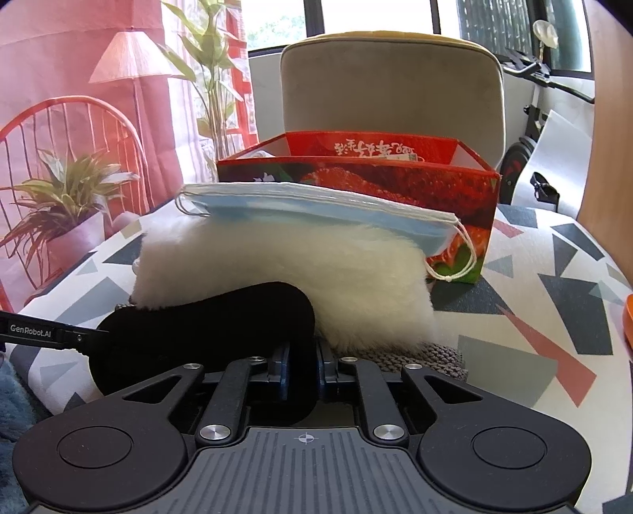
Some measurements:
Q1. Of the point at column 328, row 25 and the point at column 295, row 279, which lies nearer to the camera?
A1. the point at column 295, row 279

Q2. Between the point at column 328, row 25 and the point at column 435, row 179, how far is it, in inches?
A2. about 72.1 in

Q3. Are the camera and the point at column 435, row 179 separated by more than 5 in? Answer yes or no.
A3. yes

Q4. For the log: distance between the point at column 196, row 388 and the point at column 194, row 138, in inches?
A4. about 31.4 in

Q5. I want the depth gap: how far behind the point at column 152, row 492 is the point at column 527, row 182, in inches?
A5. about 34.2 in

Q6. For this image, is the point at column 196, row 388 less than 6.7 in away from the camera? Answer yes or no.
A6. yes

